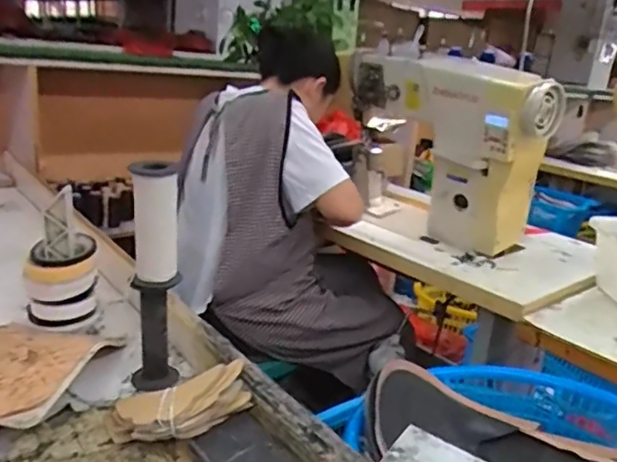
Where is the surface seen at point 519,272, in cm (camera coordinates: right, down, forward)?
(47.2, 9.4, 130.4)

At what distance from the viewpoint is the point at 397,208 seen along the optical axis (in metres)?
1.65

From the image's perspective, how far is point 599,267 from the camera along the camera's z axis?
127.4 cm

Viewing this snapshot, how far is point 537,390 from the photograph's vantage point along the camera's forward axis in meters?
1.02

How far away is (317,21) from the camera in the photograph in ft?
6.66

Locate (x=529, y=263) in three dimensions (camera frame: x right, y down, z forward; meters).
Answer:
(0.512, 0.075, 1.352)

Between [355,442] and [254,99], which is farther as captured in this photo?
[254,99]

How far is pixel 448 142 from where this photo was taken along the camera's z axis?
1.32 m

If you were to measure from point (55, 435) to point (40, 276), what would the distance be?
0.900ft

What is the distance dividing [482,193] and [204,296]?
66.4 cm

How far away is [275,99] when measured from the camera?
123.5 cm

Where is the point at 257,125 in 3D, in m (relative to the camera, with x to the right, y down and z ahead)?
(-0.108, -0.224, 1.243)

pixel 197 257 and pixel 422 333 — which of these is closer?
pixel 197 257

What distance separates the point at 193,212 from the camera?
1347 mm

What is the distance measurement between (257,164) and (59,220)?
468 mm

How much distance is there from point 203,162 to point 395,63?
0.50 metres

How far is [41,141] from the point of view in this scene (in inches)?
70.29

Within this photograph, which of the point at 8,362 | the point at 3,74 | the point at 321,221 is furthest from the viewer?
the point at 3,74

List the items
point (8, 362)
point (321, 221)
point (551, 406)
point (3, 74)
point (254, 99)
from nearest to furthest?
point (8, 362), point (551, 406), point (254, 99), point (321, 221), point (3, 74)

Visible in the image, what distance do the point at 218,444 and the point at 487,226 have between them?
0.88 metres

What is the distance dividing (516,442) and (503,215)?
1.920ft

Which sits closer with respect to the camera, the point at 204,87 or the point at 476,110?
the point at 476,110

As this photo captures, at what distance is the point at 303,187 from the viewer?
126.4 centimetres
